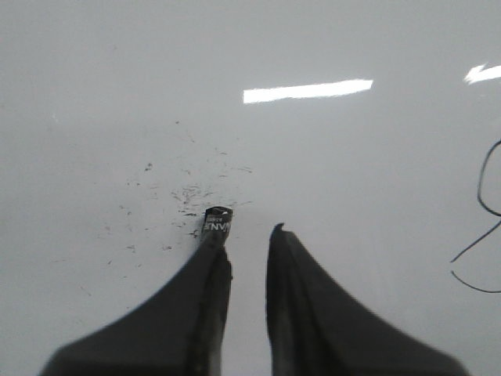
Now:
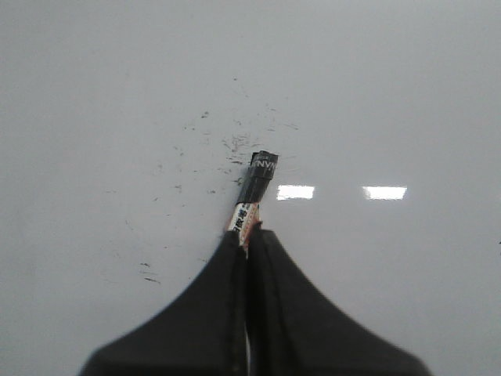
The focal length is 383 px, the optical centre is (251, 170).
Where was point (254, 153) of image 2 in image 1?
[207, 210]
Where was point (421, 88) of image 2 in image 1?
[380, 114]
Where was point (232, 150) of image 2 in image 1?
[184, 201]
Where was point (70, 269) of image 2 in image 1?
[34, 340]
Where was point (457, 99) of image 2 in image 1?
[418, 123]
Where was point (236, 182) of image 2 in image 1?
[191, 234]
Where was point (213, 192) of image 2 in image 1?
[169, 248]
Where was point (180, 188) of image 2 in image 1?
[133, 248]
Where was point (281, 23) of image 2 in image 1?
[222, 51]
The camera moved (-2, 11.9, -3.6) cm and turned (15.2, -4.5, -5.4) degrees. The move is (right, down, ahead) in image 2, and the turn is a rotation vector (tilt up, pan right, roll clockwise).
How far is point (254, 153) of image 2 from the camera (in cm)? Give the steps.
In image 1: (207, 210)
Lens distortion: small
Corrected for the turn = (207, 210) rotated by (-15.2, 4.5, 5.4) degrees = (227, 314)
Shift in y = 314 - 153 = 161 px
Pixels from centre = 314 - 170 = 144 px
Depth = (focal length * move down - pixels from centre * move ahead) / shift = (383 * 11.9 - 144 * (-3.6)) / 161 = (4557.7 - (-518.4)) / 161 = 5076.1 / 161 = 31.5 cm
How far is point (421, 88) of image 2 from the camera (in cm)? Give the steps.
In image 1: (380, 114)
Lens distortion: small
Corrected for the turn = (380, 114) rotated by (-15.2, 4.5, 5.4) degrees = (415, 230)
Shift in y = 230 - 88 = 142 px
Pixels from centre = 230 - 170 = 60 px
Depth = (focal length * move down - pixels from centre * move ahead) / shift = (383 * 11.9 - 60 * (-3.6)) / 142 = (4557.7 - (-216)) / 142 = 4773.7 / 142 = 33.6 cm
